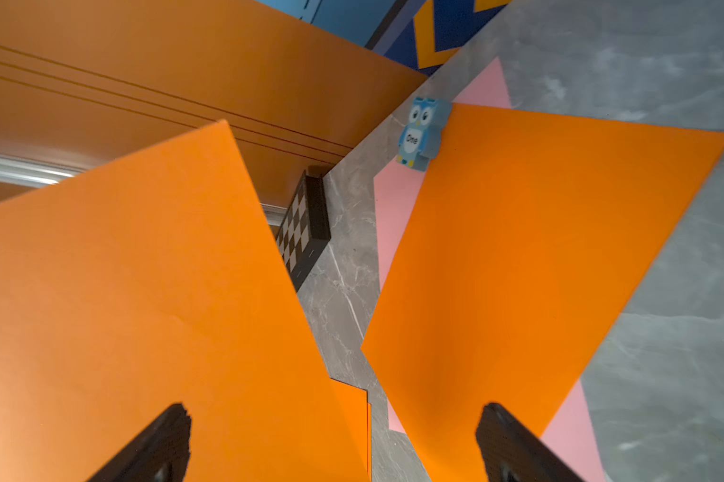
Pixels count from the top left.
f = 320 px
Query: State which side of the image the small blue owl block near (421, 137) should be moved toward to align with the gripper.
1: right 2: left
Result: 2
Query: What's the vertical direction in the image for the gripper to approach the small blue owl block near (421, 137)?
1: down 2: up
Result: 2
